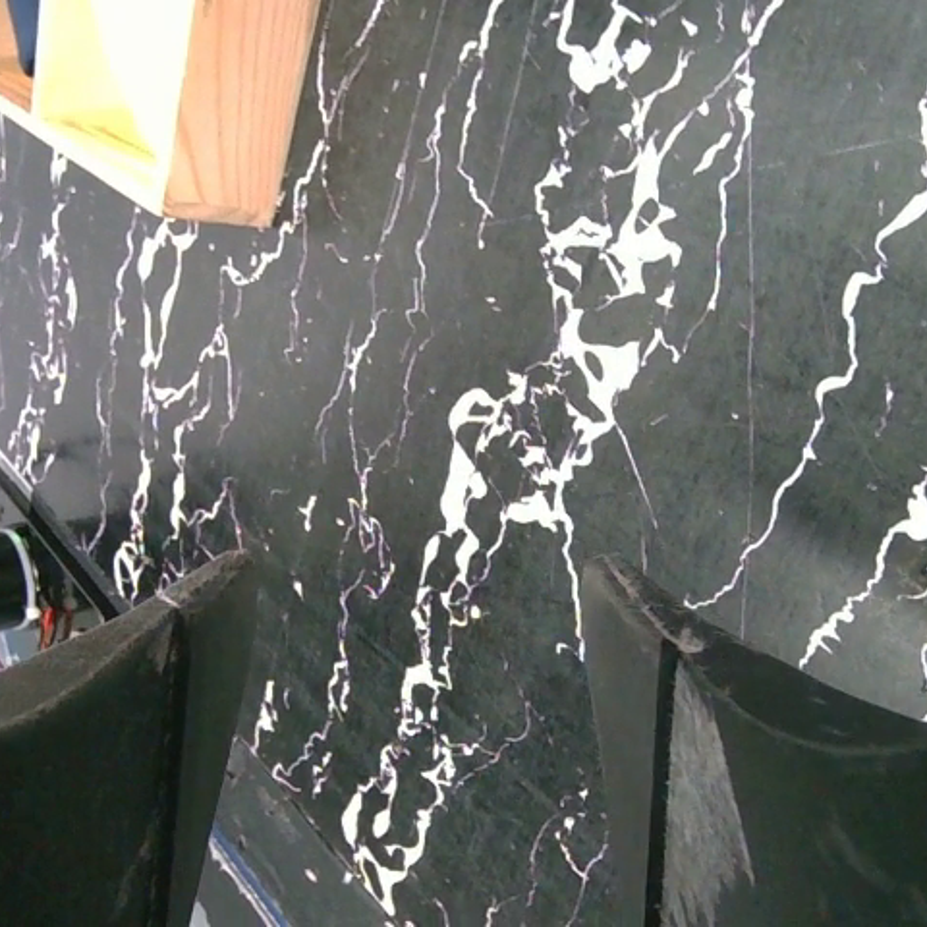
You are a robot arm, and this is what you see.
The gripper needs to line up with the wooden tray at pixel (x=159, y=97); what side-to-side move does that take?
Roughly 0.098 m to the left for the wooden tray at pixel (x=159, y=97).
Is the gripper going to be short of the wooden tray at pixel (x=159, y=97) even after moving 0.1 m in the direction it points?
Yes
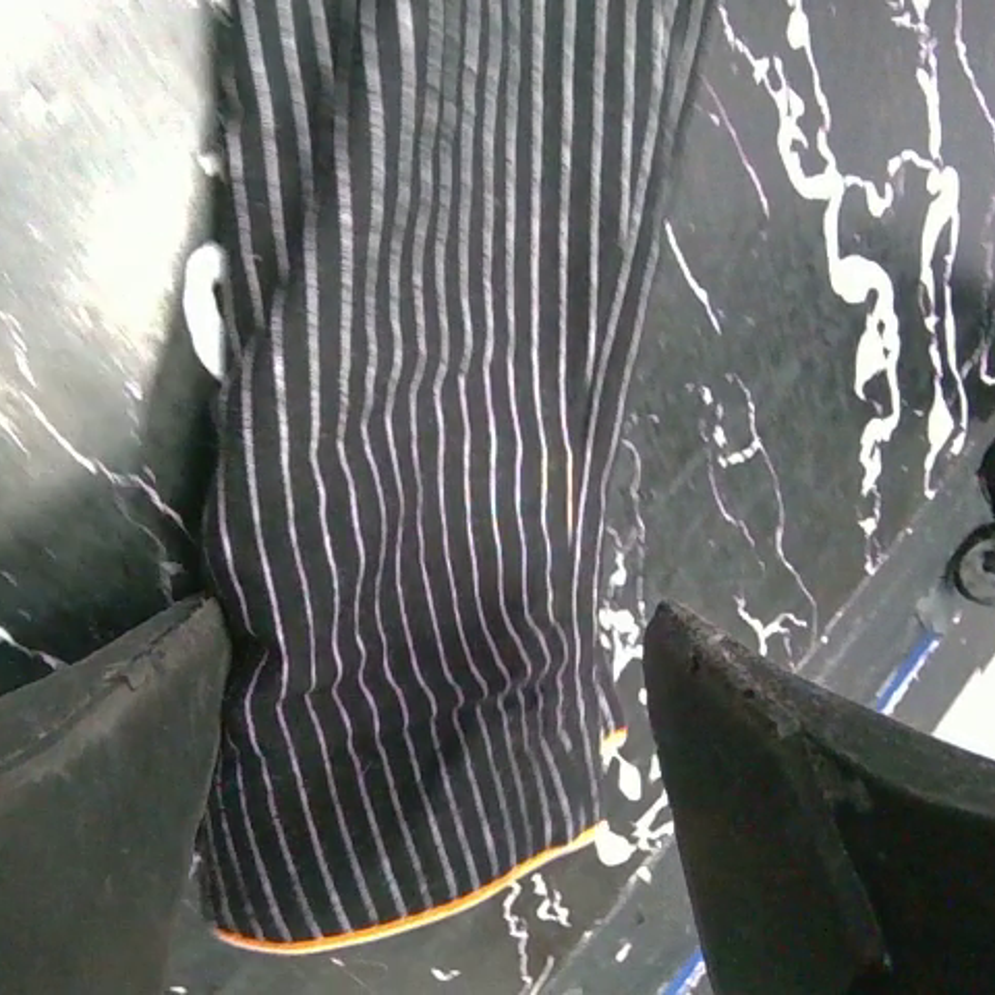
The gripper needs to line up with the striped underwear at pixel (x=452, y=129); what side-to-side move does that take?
Roughly 0.003 m to the right for the striped underwear at pixel (x=452, y=129).
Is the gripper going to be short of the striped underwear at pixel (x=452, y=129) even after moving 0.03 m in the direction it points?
Yes
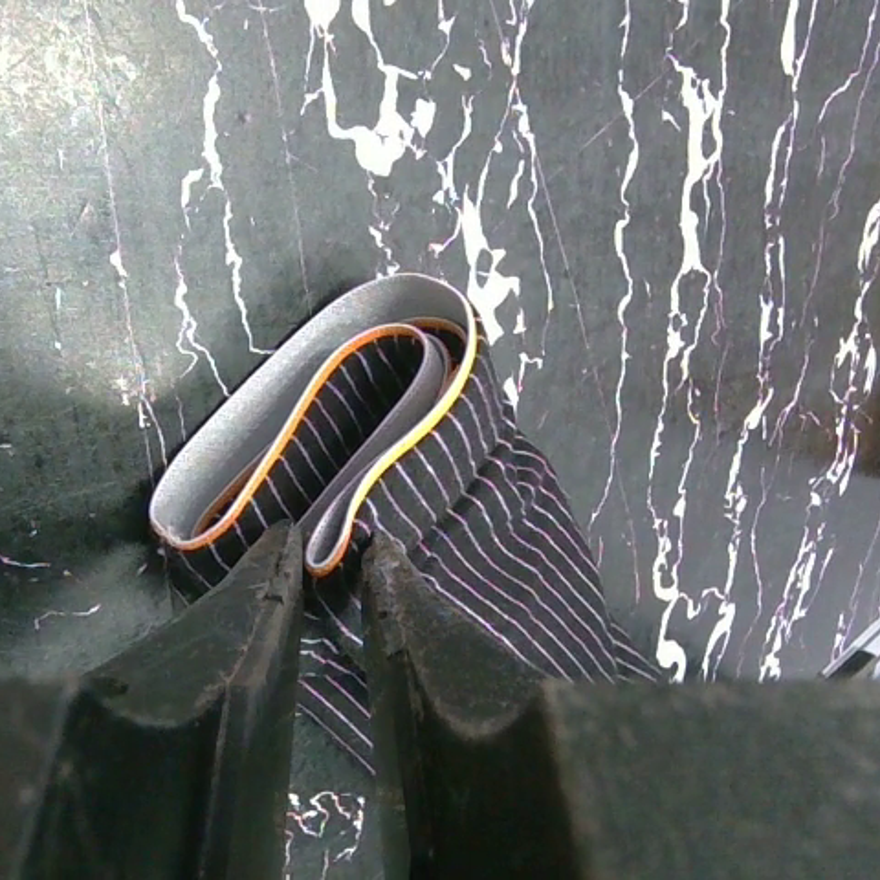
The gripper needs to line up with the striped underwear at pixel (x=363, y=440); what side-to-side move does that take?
Roughly 0.007 m to the right for the striped underwear at pixel (x=363, y=440).
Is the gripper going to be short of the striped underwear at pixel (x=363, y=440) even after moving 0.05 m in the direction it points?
No
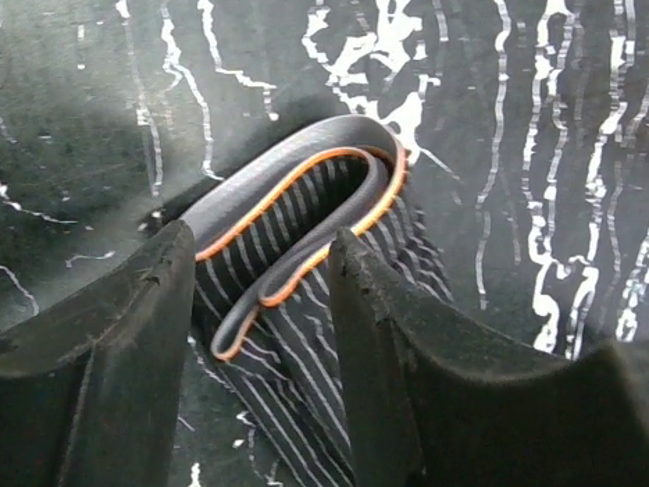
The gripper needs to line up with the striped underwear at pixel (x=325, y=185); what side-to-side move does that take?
Roughly 0.021 m to the right for the striped underwear at pixel (x=325, y=185).
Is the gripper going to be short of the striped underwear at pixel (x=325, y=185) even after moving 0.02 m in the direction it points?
Yes
